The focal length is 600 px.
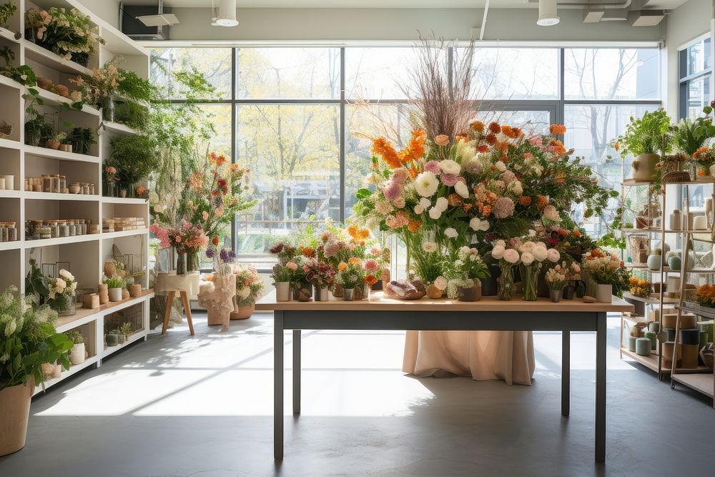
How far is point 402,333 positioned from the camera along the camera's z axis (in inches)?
258

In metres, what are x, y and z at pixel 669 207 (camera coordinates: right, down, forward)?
(3.62, -0.36, 6.99)

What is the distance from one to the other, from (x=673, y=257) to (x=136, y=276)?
16.3 ft

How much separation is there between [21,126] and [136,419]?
2.15 meters

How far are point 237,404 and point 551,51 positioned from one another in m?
5.91

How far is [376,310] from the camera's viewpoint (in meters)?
3.12

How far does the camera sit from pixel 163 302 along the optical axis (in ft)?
21.9

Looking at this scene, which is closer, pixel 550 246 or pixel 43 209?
pixel 550 246

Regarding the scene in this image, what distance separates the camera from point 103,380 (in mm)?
4629

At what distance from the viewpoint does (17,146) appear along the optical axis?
4074 mm

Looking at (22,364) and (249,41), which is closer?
(22,364)

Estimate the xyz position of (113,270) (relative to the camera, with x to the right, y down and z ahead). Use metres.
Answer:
(-2.27, 0.30, 5.62)

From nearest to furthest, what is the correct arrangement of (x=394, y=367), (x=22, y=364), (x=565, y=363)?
1. (x=22, y=364)
2. (x=565, y=363)
3. (x=394, y=367)

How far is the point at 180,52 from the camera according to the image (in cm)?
767

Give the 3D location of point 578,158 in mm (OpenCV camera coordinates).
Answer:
(1260, -457, 3445)

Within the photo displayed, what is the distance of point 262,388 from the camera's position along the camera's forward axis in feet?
14.5

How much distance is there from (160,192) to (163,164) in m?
0.33

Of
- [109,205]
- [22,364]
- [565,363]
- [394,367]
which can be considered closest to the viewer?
[22,364]

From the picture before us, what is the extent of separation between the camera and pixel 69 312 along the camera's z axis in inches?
185

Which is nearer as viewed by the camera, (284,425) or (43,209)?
(284,425)

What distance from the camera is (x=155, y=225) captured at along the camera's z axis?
20.6 feet

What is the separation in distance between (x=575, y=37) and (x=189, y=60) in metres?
4.82

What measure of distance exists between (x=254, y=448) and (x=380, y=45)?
5.58 metres
